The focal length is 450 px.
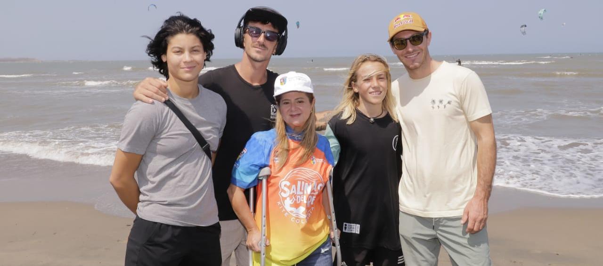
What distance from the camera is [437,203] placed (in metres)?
3.06

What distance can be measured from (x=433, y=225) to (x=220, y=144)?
1.62 m

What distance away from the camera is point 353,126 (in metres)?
3.26

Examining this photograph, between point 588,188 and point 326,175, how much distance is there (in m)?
6.47

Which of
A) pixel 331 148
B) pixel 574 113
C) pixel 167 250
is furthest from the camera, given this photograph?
pixel 574 113

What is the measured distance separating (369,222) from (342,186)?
319mm

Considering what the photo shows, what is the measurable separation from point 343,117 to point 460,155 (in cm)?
86

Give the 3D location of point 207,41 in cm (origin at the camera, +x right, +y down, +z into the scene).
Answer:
(-64, -62, 304)

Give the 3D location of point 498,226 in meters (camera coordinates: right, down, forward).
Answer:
(2.66, 1.26, 6.05)

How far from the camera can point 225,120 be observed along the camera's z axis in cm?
309

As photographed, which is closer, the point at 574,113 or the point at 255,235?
the point at 255,235

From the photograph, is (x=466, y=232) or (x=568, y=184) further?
(x=568, y=184)

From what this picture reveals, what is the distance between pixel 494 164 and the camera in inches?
117

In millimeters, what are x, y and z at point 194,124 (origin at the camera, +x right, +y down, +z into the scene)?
(-664, -56, 2785)

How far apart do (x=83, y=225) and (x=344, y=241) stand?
4.39 metres

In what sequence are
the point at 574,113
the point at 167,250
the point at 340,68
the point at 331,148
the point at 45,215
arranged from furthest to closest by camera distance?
1. the point at 340,68
2. the point at 574,113
3. the point at 45,215
4. the point at 331,148
5. the point at 167,250

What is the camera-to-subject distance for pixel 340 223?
330 centimetres

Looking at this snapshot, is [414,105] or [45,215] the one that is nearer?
[414,105]

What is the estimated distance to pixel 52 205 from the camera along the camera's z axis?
694 cm

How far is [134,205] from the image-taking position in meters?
2.86

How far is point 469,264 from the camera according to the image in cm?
304

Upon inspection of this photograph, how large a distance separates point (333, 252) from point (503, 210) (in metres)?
3.03

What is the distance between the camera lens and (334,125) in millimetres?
3316
